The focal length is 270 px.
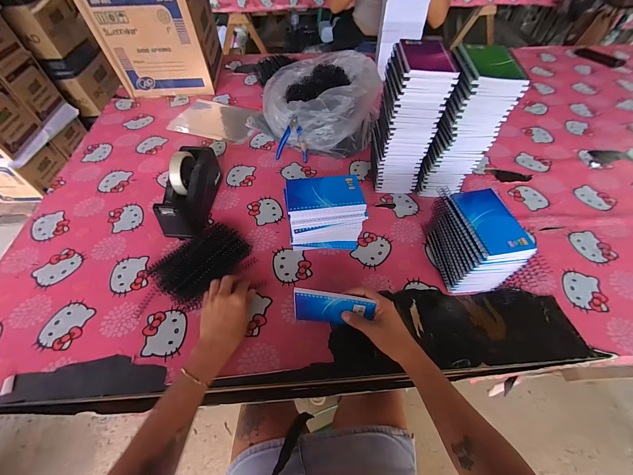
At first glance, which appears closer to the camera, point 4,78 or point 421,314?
point 421,314

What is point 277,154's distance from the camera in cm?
75.2

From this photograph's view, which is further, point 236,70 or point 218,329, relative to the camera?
point 236,70

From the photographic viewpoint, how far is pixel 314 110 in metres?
0.672

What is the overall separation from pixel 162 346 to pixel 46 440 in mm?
1235

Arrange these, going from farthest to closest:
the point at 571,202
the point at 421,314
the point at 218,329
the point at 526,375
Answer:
1. the point at 526,375
2. the point at 571,202
3. the point at 421,314
4. the point at 218,329

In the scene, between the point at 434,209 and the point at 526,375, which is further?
the point at 526,375

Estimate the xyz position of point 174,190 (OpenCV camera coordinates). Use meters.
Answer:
(-0.298, -0.099, 0.573)

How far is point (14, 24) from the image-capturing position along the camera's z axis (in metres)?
1.658

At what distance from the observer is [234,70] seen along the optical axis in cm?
106.8

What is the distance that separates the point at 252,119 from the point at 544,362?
0.876 metres

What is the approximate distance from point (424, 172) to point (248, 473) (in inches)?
27.61

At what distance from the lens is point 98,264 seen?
0.561 m

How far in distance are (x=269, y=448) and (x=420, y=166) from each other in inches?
25.79

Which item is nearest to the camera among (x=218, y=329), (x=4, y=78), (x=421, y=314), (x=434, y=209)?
(x=218, y=329)

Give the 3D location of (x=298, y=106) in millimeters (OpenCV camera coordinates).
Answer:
(-46, -336, 702)

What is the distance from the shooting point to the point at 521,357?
18.29 inches

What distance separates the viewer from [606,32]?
160.5 cm

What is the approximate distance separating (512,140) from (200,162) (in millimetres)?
865

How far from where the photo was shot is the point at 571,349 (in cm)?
47.5

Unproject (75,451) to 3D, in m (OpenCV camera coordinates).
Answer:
(-0.962, 0.852, 1.089)

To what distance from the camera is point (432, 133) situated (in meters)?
0.536

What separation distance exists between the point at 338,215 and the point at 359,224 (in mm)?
51
